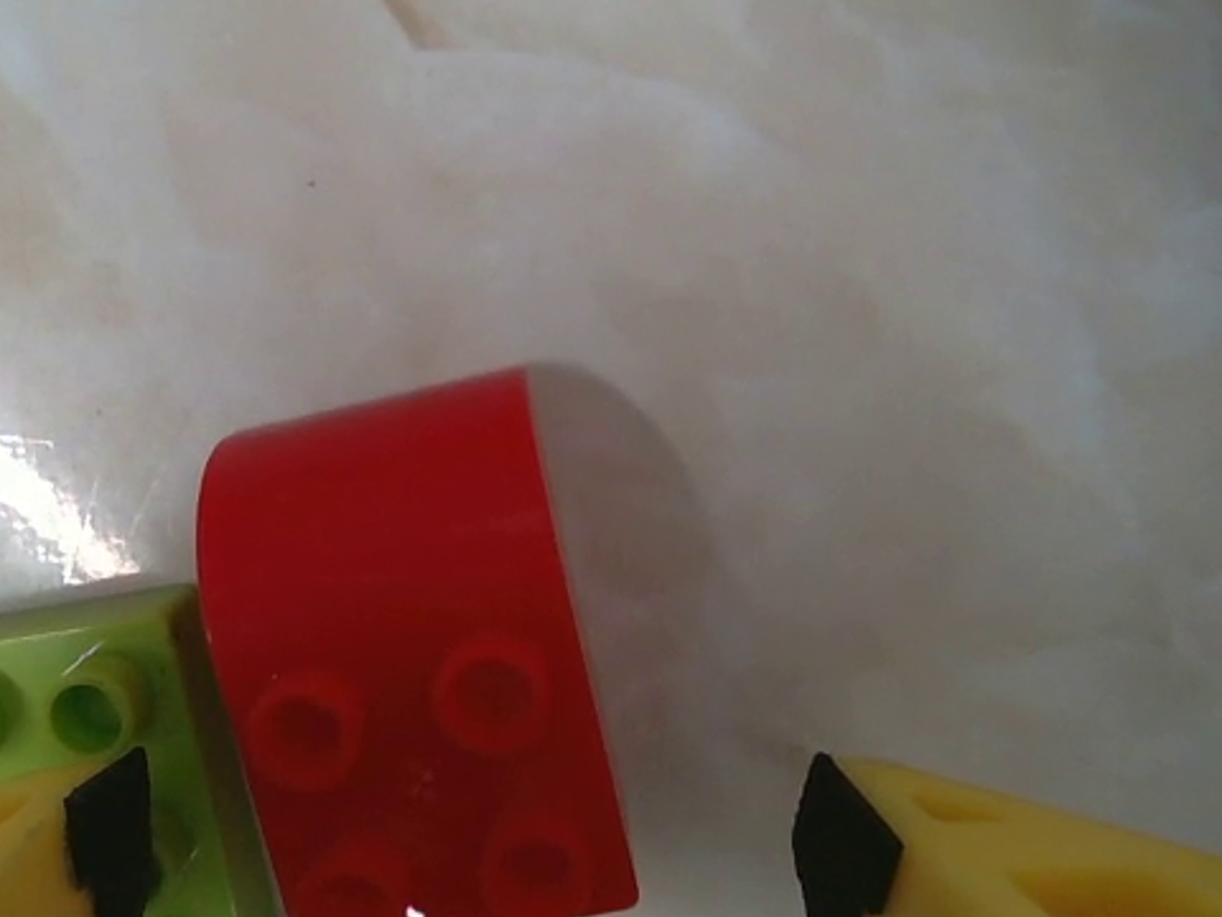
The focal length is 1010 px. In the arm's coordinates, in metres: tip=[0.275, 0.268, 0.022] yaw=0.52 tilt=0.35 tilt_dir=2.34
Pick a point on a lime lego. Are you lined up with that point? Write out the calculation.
Lime lego: at (34, 727)
Going straight down, the gripper lands at: (473, 809)
Gap right in the picture ≈ -0.044 m
Gap up in the picture ≈ 0.006 m
Picture right, in the arm's axes = (cos(yaw), sin(yaw)) = (cos(0.52), sin(0.52)) = (0.868, 0.497)
Picture up, in the arm's axes = (-sin(yaw), cos(yaw)) = (-0.497, 0.868)
Move = gap right × picture right + gap up × picture up = -0.044 × (0.868, 0.497) + 0.006 × (-0.497, 0.868) = (-0.041, -0.017) m
Target = tip + move = (0.275, 0.268) + (-0.041, -0.017) = (0.234, 0.251) m
Distance to move = √((-0.041)² + (-0.017)²) = 0.044 m
Lined up (within 0.02 m)? 0.044 ≥ 0.02, so no
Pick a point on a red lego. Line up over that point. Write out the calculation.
Red lego: at (413, 676)
Going straight down, the gripper lands at: (473, 809)
Gap right in the picture ≈ -0.005 m
Gap up in the picture ≈ 0.016 m
Picture right, in the arm's axes = (cos(yaw), sin(yaw)) = (cos(0.52), sin(0.52)) = (0.868, 0.497)
Picture up, in the arm's axes = (-sin(yaw), cos(yaw)) = (-0.497, 0.868)
Move = gap right × picture right + gap up × picture up = -0.005 × (0.868, 0.497) + 0.016 × (-0.497, 0.868) = (-0.012, 0.011) m
Target = tip + move = (0.275, 0.268) + (-0.012, 0.011) = (0.263, 0.279) m
Distance to move = √((-0.012)² + 0.011²) = 0.016 m
Lined up before the move (within 0.02 m)? 0.016 < 0.02, so yes
